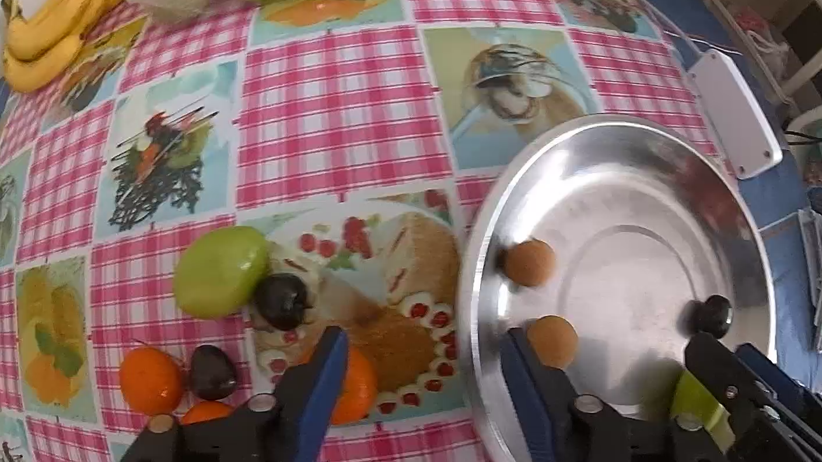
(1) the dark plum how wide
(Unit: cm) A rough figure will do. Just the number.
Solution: 3
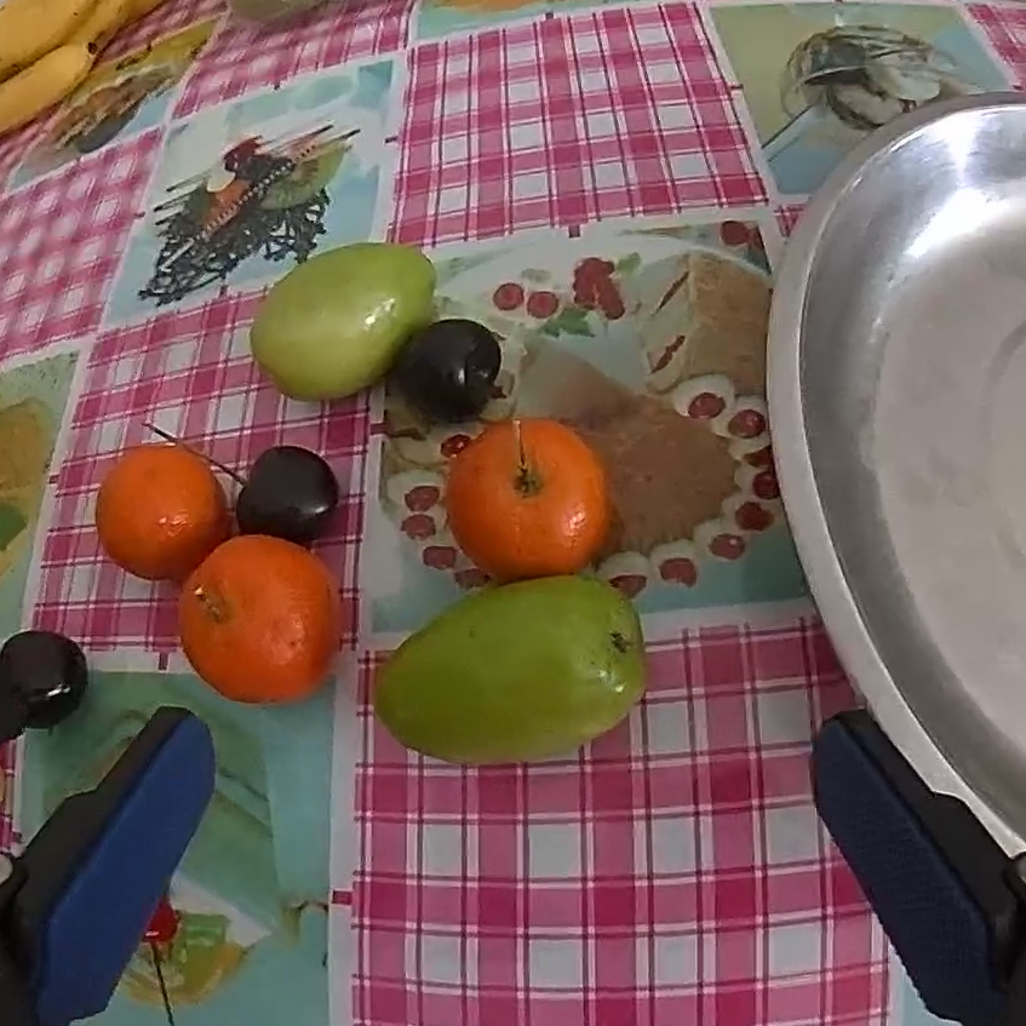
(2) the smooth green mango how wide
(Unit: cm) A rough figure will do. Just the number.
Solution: 4
